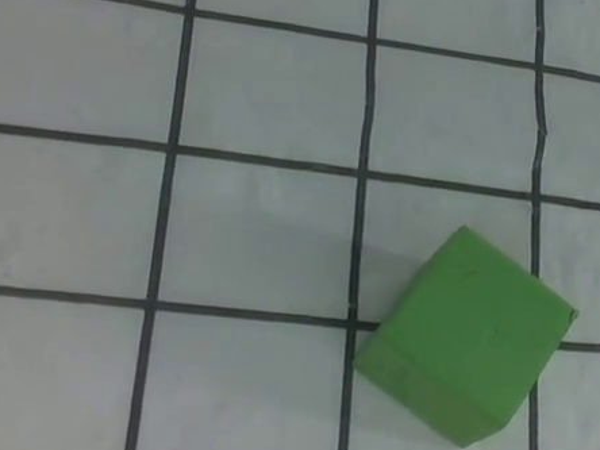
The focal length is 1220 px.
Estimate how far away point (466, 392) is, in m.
0.27
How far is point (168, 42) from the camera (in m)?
0.32
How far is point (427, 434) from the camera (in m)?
0.30
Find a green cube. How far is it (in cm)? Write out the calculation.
Pixel: (453, 356)
Edges: (414, 412), (522, 269)
Apparent size = √((522 - 414)² + (412 - 269)²) = 179 px
Real size ≈ 4.4 cm
Depth = focal length × real size / apparent size = 1220 × 4.4 / 179 = 30.0 cm
